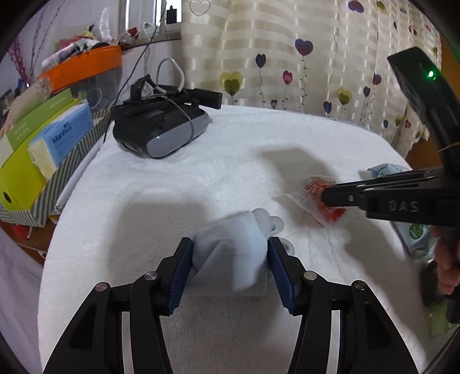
**The pale blue sock — how wide is it in reality in inches?**
2

**The pale blue sock and the heart-print curtain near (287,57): which is further from the camera?**
heart-print curtain

